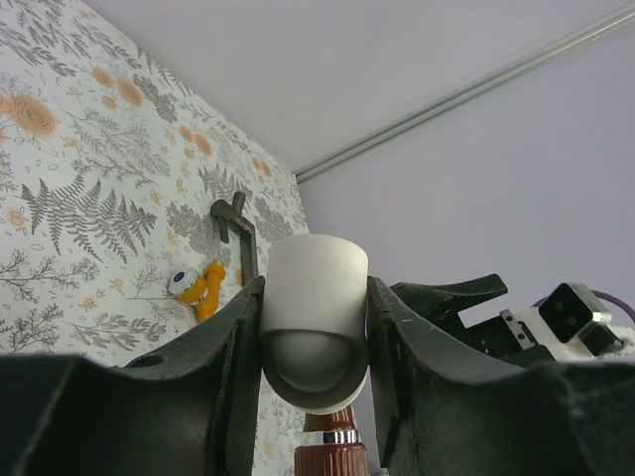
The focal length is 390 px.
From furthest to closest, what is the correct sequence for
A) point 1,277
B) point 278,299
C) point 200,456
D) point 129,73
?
point 129,73 > point 1,277 > point 278,299 > point 200,456

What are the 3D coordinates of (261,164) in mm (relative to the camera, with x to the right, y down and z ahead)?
(-135, -163, 847)

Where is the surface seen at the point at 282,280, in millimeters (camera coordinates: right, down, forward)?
(-13, 13, 126)

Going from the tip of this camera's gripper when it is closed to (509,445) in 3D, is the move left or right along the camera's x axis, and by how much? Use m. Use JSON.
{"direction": "right", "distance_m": 0.024}

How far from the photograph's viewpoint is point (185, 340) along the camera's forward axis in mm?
89

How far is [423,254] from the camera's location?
0.87 meters

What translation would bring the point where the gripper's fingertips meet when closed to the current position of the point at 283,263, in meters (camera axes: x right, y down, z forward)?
(-0.011, -0.012, -0.021)

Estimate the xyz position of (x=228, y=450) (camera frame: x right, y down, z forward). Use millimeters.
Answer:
(-22, 49, 89)

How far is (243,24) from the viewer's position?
0.62m

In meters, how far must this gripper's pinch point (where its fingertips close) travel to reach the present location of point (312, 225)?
0.86

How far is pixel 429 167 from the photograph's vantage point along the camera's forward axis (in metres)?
0.92

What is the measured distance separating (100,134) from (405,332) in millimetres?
487

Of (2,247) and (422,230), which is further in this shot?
(422,230)

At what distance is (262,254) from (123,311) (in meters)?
0.32

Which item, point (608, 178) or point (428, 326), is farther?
point (608, 178)

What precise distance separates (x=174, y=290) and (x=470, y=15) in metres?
0.71

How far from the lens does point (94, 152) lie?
441mm

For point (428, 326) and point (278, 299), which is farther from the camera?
point (278, 299)

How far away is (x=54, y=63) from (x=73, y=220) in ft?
0.64

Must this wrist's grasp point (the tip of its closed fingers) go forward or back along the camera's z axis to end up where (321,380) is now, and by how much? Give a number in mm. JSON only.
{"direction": "back", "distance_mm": 29}

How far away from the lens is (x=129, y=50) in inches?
22.52

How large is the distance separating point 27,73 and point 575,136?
0.92 m

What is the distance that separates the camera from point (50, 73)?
42.5cm

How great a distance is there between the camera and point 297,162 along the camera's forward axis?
99.9 centimetres

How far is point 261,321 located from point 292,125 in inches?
31.40

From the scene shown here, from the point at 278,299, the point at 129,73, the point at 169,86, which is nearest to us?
the point at 278,299

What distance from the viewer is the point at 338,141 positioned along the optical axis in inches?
38.13
